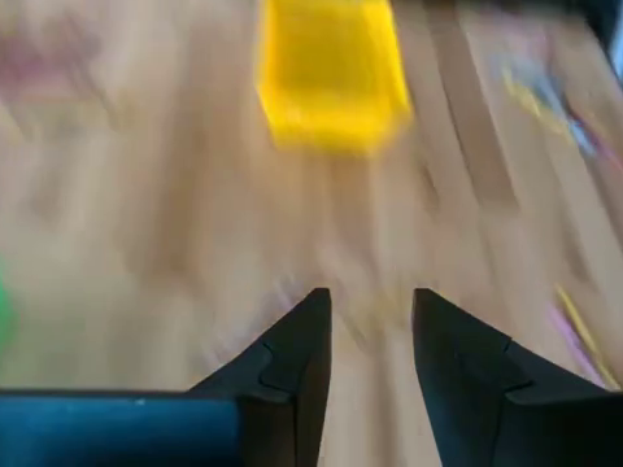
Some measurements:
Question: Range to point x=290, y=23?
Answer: 16.3 in.

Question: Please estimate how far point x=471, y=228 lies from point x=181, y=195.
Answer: 9.0 in.

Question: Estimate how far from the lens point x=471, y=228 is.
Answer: 13.2 in.

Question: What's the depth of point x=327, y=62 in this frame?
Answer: 15.8 in.

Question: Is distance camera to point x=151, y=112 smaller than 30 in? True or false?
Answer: True.

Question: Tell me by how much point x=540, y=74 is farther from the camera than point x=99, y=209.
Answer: 6.0 in.

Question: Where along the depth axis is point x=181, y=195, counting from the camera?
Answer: 12.4 in.

